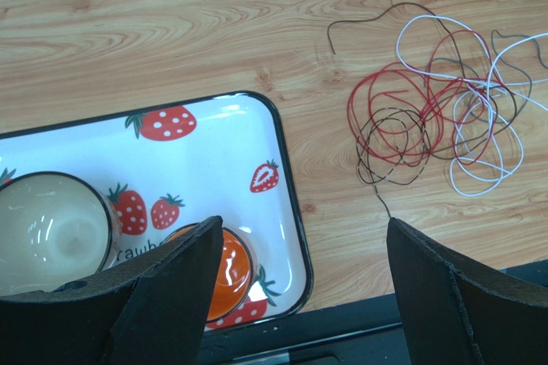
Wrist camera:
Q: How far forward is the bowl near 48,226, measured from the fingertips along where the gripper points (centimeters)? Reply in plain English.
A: In the pointing direction, the distance still to close between the jaws and the bowl near 48,226 is 10.6 centimeters.
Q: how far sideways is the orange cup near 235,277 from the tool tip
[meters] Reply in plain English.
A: To line the gripper up with the orange cup near 235,277, it needs to move 0.068 meters to the left.
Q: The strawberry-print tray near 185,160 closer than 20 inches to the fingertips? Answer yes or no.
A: yes
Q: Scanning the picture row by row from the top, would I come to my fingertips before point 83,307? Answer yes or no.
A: Yes.
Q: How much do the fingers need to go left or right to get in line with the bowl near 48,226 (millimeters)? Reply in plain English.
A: Seen from the wrist camera, the bowl near 48,226 is offset from the fingertips by 276 millimeters to the left.
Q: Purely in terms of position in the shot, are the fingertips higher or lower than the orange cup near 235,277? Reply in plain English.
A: The fingertips are higher in the shot.
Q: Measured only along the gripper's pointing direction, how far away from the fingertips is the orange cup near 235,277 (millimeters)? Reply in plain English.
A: The forward distance from the fingertips along the gripper's axis to the orange cup near 235,277 is 53 millimeters.
